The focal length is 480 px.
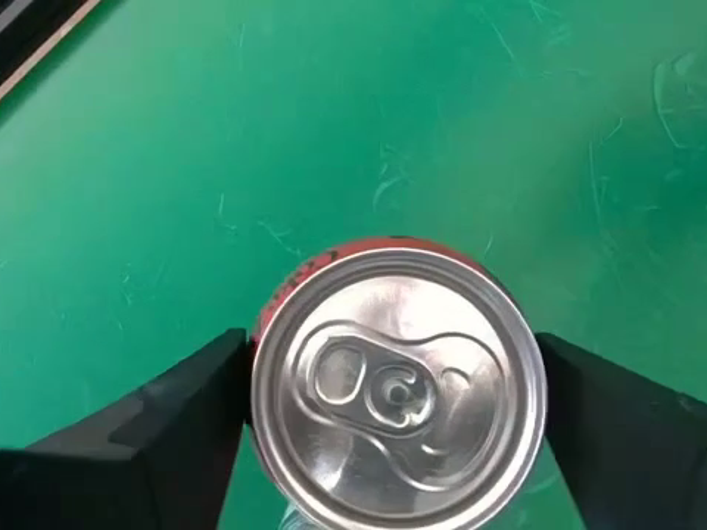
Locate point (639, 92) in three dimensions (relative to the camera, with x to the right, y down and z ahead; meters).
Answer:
(0.137, -0.083, 0.228)

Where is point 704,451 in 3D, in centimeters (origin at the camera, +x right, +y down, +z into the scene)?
(4.5, 2.4, 6.0)

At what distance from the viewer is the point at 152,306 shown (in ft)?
0.712

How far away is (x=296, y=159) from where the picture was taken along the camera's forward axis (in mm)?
223

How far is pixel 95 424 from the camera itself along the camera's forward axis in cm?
6.3

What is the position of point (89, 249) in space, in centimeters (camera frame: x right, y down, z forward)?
(-12.4, -0.7, 22.0)

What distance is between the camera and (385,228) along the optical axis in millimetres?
219

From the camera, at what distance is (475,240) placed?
0.219 meters

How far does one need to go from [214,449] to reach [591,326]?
0.604 ft

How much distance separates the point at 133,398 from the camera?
7.2cm

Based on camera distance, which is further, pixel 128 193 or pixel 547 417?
pixel 128 193

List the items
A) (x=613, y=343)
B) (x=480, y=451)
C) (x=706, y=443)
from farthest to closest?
(x=613, y=343) → (x=480, y=451) → (x=706, y=443)

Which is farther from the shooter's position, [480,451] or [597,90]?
[597,90]

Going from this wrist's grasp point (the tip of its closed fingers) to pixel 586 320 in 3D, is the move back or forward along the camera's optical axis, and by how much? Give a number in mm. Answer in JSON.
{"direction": "forward", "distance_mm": 103}

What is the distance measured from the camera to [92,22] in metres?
0.233

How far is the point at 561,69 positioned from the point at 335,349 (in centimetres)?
21.0

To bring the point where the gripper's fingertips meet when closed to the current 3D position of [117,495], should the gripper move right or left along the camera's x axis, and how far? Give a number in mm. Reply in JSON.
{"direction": "left", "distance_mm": 36}

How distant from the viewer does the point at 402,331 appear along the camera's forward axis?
87 mm

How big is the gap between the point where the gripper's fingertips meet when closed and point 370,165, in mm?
130

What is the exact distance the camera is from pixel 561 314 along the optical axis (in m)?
0.213

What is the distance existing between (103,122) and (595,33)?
9.57 inches

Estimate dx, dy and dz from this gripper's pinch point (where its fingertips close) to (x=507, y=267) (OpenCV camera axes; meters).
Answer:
(0.061, -0.019, 0.107)

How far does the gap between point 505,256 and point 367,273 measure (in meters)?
0.145

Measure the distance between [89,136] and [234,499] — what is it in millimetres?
182

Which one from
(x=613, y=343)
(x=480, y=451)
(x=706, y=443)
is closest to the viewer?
(x=706, y=443)

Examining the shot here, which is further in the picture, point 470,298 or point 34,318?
point 34,318

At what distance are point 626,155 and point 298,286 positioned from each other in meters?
0.200
